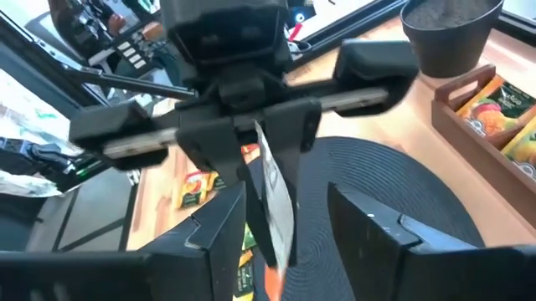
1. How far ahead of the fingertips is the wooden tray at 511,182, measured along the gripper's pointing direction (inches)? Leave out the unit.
5.7
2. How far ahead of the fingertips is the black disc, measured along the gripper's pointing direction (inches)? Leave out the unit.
10.5
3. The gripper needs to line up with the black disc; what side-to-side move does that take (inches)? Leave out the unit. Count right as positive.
+4.5
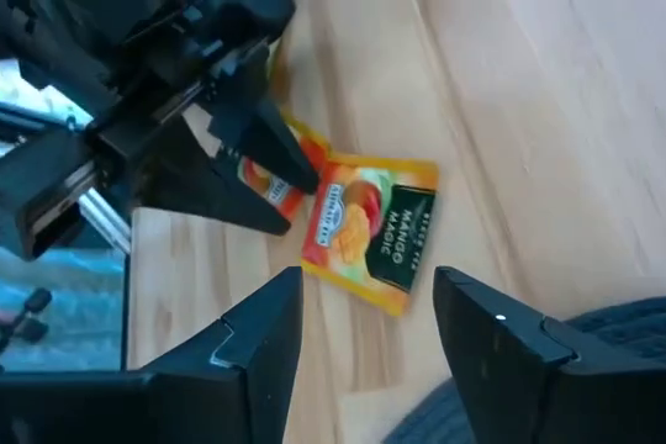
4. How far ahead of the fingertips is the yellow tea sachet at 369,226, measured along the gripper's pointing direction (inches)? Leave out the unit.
3.3
